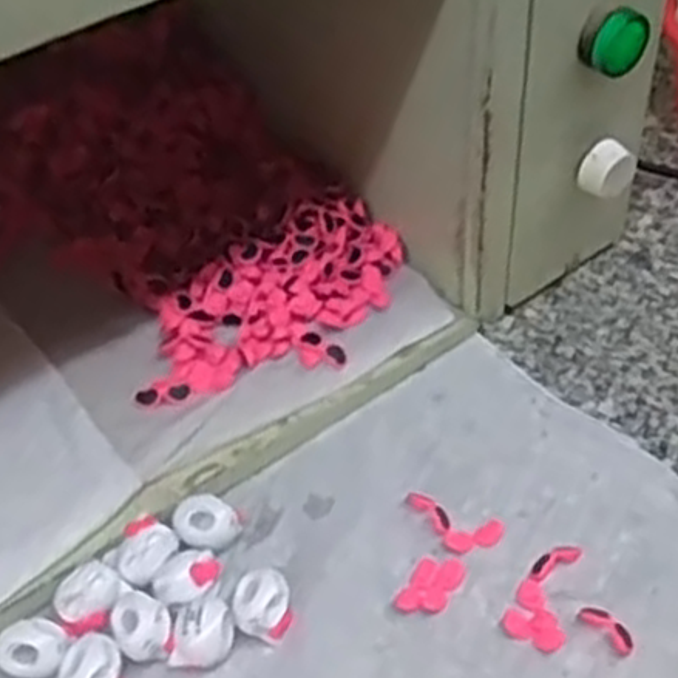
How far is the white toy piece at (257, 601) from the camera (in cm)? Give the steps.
Endpoints: (265, 567), (266, 642)
Actual size ~ 2.8 cm
Size in pixels = sqrt((266 - 265)**2 + (642 - 567)**2) = 75 px
Focal length ~ 1120 px
Distance from the camera = focal length * actual size / size in pixels = 1120 * 2.8 / 75 = 41.8 cm
